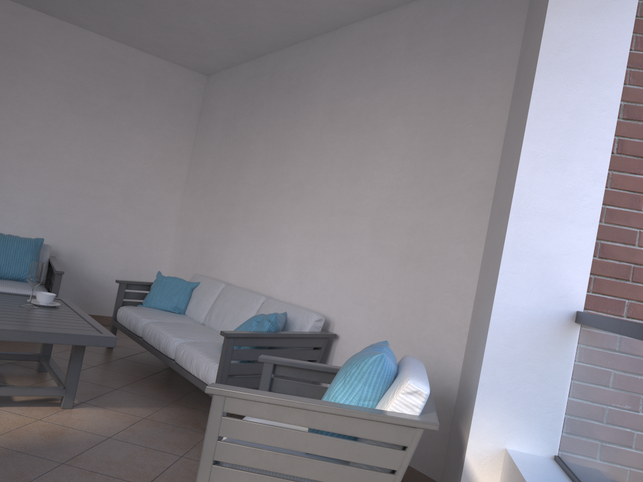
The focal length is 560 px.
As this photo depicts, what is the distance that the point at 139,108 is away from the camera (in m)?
5.86

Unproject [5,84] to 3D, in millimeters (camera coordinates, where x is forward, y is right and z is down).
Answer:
(5143, -2914, -1447)

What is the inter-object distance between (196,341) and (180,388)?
470 millimetres

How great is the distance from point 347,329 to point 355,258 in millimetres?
468

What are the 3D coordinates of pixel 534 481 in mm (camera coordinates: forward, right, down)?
(1908, 730, 825)

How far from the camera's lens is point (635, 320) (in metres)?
2.23

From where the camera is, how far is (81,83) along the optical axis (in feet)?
18.1

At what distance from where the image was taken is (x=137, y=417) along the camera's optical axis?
3.26m

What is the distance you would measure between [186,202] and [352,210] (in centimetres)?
287

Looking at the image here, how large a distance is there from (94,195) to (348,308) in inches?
131

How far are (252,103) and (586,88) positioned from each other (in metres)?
3.52

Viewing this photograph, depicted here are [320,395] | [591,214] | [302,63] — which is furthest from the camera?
[302,63]

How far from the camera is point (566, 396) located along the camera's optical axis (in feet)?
7.34

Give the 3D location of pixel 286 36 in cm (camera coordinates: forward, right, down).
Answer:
(468, -29, -172)

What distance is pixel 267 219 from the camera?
184 inches

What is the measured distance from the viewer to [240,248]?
497cm

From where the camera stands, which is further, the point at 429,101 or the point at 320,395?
the point at 429,101

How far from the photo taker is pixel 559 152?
2.30 metres

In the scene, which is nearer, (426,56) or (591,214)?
(591,214)

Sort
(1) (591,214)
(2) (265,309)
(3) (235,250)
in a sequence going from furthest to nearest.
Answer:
(3) (235,250) > (2) (265,309) > (1) (591,214)

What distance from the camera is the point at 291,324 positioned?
3.70 metres

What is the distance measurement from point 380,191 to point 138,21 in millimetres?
2957
